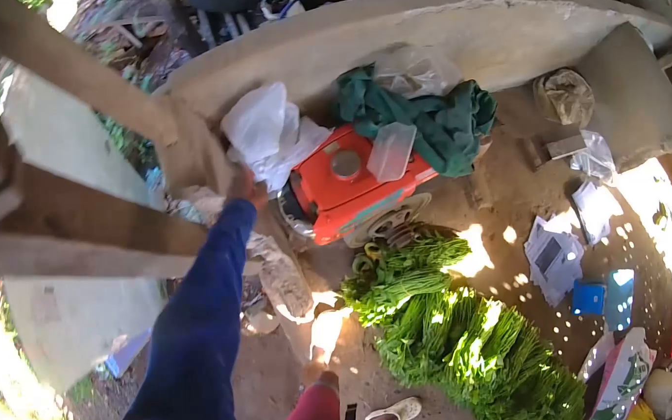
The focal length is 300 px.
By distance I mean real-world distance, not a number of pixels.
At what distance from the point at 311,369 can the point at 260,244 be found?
45.4cm

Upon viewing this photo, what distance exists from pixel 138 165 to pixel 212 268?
1690 millimetres

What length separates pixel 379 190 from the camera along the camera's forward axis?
83.5cm

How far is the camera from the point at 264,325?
4.417ft

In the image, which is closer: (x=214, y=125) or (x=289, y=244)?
(x=214, y=125)

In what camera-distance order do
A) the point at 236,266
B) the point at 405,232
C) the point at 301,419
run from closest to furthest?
the point at 236,266, the point at 301,419, the point at 405,232

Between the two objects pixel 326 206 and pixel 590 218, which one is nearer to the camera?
pixel 326 206

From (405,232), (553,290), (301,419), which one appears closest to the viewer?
(301,419)

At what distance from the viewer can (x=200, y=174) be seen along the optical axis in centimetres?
62.8

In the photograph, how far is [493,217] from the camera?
1.310 metres

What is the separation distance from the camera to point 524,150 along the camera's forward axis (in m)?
1.409

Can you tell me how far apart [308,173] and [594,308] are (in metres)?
1.741

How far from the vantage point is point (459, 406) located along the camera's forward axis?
42.49 inches

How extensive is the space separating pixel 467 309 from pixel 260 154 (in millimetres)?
970

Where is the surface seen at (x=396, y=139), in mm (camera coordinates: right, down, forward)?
(166, -199, 813)

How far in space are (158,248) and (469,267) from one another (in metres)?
1.207

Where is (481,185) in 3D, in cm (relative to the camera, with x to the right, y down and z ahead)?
(64.5, -11.8, 122.8)

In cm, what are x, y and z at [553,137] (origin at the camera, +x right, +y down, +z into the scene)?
(115.8, -42.9, 128.6)

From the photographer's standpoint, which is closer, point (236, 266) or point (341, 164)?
point (236, 266)

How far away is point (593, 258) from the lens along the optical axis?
1222 mm

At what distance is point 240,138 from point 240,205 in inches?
10.83

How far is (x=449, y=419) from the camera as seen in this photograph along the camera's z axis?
44.59 inches

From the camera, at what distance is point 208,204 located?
30.81 inches
